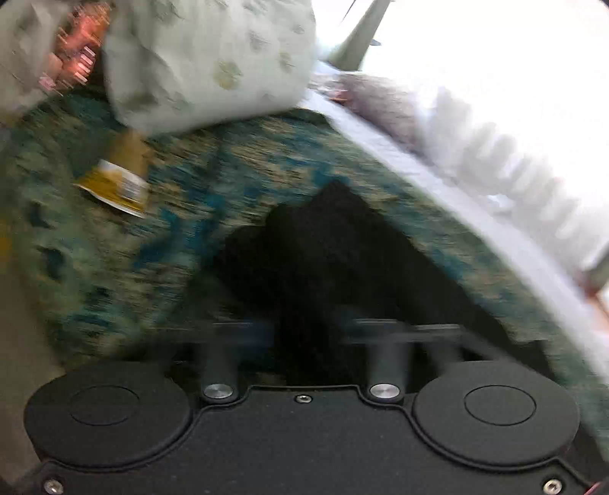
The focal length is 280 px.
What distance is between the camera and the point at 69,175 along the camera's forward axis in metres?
0.165

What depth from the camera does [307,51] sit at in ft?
1.561

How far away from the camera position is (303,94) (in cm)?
54.7

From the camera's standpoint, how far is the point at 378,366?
7.0 centimetres

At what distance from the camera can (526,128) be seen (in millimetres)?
1190

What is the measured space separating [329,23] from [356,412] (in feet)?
6.014

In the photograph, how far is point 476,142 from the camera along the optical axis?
54.52 inches

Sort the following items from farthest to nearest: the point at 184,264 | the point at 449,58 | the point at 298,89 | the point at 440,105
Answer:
1. the point at 449,58
2. the point at 440,105
3. the point at 298,89
4. the point at 184,264

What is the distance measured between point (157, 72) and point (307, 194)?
214mm

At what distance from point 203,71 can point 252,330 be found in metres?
0.285

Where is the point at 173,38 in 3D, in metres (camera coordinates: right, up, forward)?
(-0.134, 0.208, 0.217)

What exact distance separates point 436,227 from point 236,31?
1.412 feet

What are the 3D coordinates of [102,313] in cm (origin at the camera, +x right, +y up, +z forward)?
(-10.3, -3.9, 11.6)

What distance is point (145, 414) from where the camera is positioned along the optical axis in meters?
0.046

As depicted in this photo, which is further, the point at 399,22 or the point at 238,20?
the point at 399,22

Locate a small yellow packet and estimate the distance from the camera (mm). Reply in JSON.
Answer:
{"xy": [114, 186], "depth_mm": 166}

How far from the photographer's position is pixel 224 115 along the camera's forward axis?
0.336 m

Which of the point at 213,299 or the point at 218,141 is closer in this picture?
the point at 213,299

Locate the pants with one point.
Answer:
[334,259]
